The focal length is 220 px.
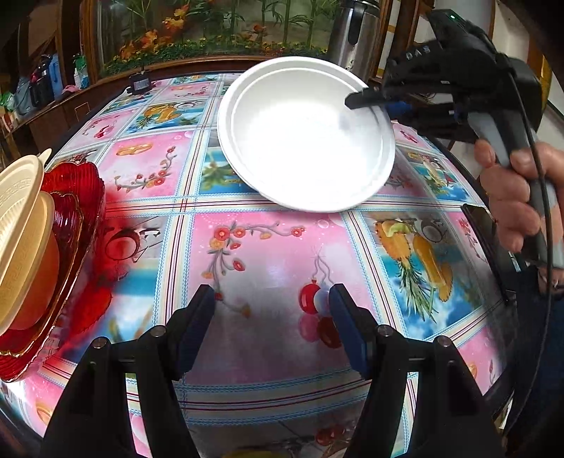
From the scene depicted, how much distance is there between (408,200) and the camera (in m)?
0.21

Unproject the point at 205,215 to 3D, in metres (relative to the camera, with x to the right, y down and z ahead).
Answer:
(-0.053, -0.013, 0.168)

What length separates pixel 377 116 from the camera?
163mm

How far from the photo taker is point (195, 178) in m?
0.20

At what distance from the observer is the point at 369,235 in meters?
0.17

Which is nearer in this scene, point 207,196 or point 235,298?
point 235,298

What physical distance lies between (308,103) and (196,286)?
0.611 feet

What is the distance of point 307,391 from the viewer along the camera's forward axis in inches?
3.73

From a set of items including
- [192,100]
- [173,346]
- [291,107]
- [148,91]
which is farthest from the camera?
[148,91]

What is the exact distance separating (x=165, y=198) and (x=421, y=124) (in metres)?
0.25

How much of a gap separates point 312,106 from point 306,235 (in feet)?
0.41

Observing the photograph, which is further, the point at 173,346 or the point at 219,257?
the point at 219,257

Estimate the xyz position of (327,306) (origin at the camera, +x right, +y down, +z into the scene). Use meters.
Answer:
(0.036, 0.048, 0.131)

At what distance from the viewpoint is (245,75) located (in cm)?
15.5

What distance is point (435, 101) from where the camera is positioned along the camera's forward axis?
107.0cm

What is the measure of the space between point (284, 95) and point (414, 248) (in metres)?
0.19

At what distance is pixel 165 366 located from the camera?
0.193 feet

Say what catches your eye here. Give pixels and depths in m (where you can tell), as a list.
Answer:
- red glass plate [73, 225]
- dark phone [490, 243]
- table [267, 247]: 0.155 m
